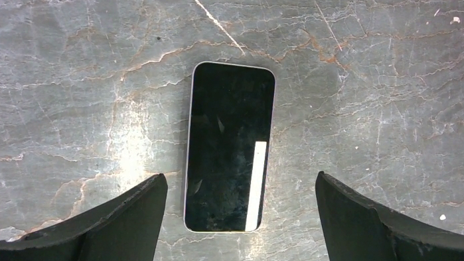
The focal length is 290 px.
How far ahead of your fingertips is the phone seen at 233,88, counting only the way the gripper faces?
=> Approximately 10.9 cm
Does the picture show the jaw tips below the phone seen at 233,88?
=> Yes
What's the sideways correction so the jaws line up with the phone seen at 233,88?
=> Left 0.7 cm
